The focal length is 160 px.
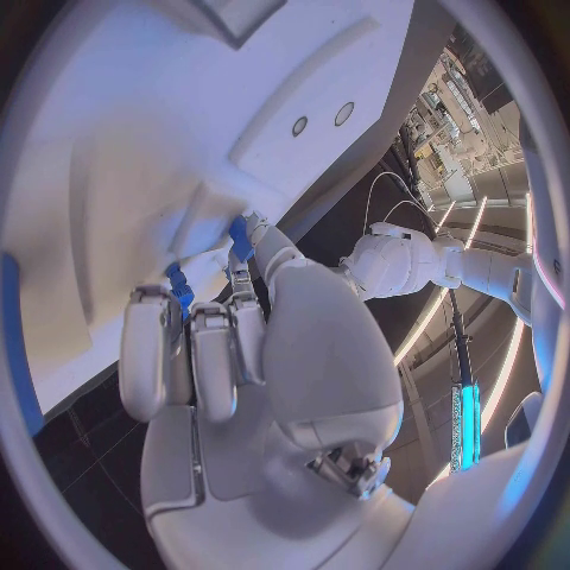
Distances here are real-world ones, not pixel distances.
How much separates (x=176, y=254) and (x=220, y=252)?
0.071m

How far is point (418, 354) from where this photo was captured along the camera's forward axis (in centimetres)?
222.5

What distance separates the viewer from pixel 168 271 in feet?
0.372

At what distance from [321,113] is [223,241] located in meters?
0.116

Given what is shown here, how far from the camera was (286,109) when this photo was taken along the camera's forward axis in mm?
66

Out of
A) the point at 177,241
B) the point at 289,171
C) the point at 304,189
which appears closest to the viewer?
the point at 177,241

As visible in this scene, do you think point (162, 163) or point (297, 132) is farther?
point (297, 132)

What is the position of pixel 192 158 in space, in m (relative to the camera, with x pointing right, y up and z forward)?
(-0.041, 0.048, 0.060)

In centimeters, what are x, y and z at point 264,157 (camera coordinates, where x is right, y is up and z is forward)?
(-1.0, 6.3, 8.8)

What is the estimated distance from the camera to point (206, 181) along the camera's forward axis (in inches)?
3.07

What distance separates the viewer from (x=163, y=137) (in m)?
0.041

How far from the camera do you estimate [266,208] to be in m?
0.159

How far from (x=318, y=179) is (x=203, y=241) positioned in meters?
0.174

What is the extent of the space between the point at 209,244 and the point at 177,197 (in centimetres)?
5.5

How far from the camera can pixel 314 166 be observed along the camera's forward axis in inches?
6.01

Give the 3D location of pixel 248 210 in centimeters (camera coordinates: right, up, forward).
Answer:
(-2.7, 5.1, 13.3)

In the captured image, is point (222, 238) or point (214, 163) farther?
point (222, 238)

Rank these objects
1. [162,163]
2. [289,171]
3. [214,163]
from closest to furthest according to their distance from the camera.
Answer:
[162,163]
[214,163]
[289,171]

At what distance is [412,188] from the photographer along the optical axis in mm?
477

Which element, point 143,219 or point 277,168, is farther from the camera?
point 277,168

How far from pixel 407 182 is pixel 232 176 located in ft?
2.472

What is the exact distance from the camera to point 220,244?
138 mm
